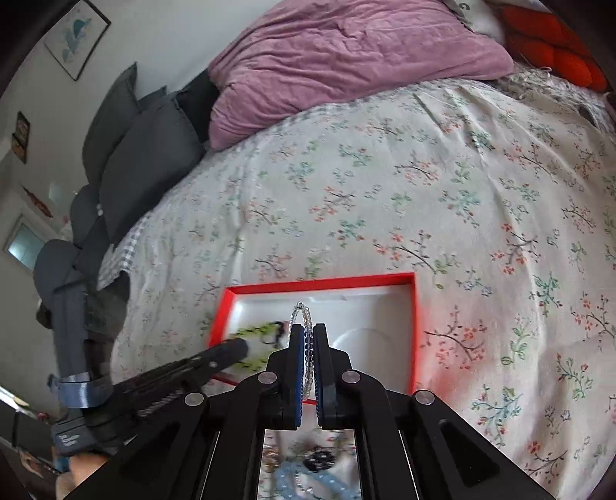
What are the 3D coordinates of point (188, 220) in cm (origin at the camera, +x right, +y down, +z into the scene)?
(-24.5, -10.0, 42.8)

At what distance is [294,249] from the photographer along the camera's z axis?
0.915 feet

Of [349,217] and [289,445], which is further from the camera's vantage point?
[349,217]

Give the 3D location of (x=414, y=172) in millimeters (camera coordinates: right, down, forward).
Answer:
(125, -115, 243)

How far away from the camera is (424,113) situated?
0.257 meters

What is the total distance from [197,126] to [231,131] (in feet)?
1.180

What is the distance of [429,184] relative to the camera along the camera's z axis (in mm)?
231

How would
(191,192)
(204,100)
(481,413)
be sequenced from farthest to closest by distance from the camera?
1. (204,100)
2. (191,192)
3. (481,413)

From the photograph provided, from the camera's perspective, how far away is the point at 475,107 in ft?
0.712

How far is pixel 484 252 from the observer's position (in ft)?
0.569

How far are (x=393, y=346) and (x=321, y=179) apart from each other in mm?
232

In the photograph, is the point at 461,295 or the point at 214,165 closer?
the point at 461,295

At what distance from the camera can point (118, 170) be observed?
2.091 feet

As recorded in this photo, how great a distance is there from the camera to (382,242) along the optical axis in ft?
0.747

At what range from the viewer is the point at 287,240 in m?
0.291

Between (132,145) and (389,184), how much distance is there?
897 millimetres

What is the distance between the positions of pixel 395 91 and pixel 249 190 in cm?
35.6

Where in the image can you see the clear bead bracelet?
[307,346]
